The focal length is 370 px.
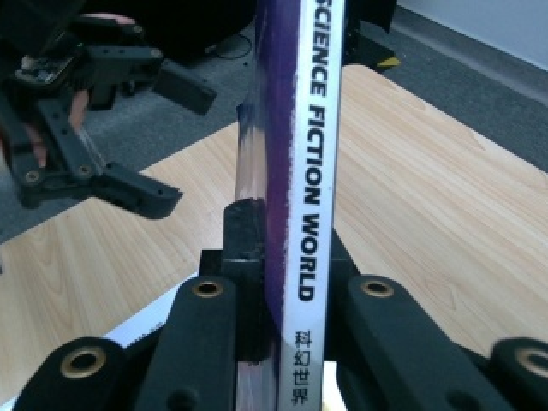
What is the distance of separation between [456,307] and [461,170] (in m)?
0.16

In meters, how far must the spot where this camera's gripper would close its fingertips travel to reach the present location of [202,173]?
0.32

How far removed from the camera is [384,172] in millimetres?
414

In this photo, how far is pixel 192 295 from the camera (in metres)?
0.07

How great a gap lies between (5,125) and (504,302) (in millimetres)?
372

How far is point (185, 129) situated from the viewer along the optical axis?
1.37m

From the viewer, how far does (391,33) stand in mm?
1661

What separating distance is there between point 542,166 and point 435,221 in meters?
1.03

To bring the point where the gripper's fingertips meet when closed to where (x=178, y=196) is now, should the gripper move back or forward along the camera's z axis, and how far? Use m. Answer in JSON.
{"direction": "forward", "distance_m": 0.072}

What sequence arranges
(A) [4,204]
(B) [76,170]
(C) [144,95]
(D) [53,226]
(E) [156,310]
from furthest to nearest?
(C) [144,95] > (A) [4,204] > (D) [53,226] > (E) [156,310] > (B) [76,170]

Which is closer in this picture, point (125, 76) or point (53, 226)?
point (125, 76)

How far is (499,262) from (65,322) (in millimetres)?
393

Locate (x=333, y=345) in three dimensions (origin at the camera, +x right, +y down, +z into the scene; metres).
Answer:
(0.012, 0.029, 0.078)

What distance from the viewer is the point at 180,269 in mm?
352

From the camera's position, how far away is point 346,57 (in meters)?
1.54

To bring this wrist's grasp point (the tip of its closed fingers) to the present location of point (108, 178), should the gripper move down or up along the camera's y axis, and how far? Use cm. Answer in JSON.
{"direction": "up", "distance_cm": 1.9}

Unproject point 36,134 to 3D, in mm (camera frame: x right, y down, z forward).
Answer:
(-119, -36, 174)

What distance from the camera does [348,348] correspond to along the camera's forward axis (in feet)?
0.24

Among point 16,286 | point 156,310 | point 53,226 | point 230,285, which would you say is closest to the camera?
point 230,285

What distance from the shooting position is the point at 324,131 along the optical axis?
6.3 centimetres

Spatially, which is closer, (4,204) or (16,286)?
(16,286)

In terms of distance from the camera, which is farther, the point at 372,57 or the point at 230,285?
the point at 372,57

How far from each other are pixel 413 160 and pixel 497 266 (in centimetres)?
13.6

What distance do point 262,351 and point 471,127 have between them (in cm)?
140.5

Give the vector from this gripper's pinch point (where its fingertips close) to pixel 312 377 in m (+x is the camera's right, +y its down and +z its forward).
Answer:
(0.009, 0.024, -0.046)

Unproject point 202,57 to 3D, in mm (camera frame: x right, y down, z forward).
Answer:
(-322, -668, 1646)

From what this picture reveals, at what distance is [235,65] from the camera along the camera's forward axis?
1588 millimetres
